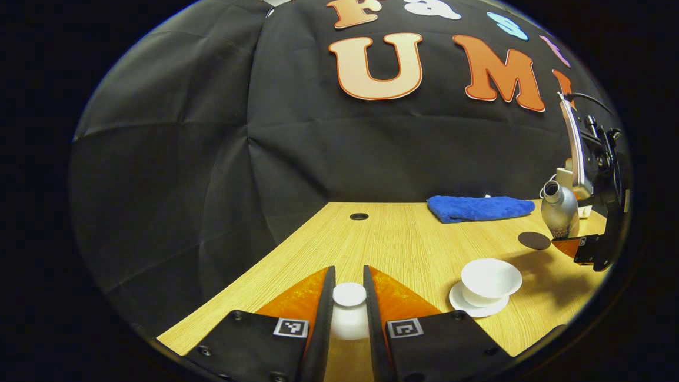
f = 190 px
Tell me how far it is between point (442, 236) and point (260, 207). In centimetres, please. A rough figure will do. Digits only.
62
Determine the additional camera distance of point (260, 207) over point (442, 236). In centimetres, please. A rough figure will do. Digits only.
29
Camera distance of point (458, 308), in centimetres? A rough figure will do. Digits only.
15
